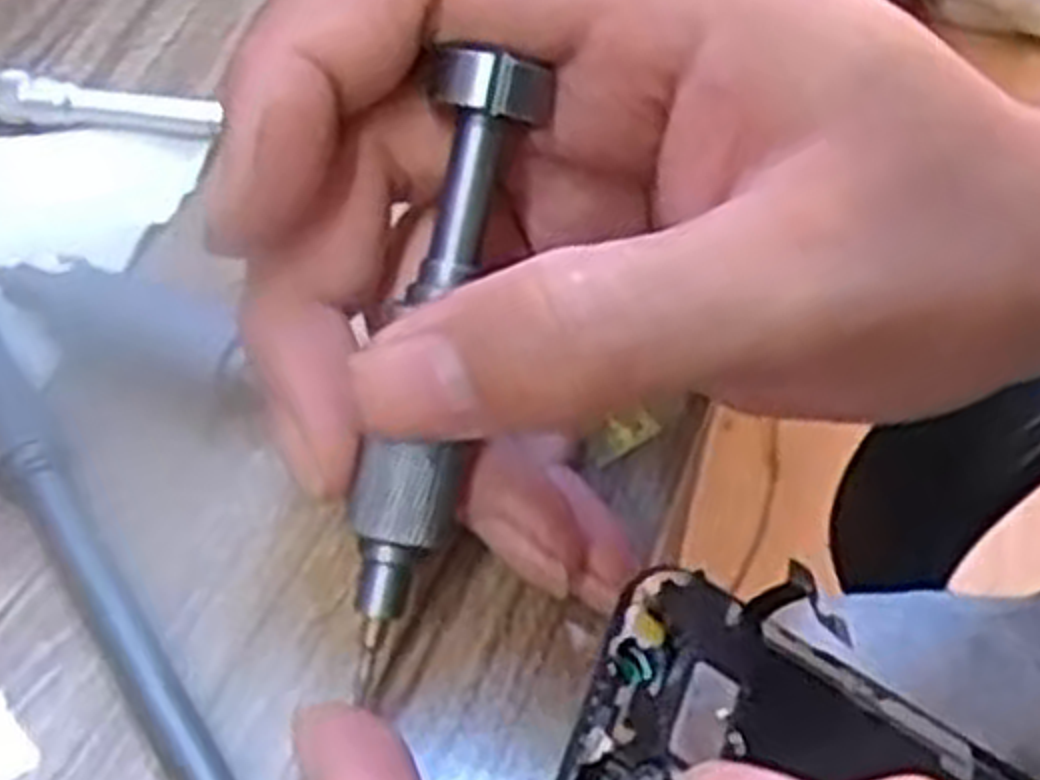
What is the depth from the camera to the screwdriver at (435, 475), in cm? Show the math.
Edges: (490, 46), (368, 701)
Actual size parallel to the image plane ~ 9.7 cm
Size in the image = sqrt((490 - 368)**2 + (701 - 46)**2) = 666 px
Focal length ~ 1500 px
Depth = focal length * actual size / size in the image = 1500 * 9.7 / 666 = 21.8 cm
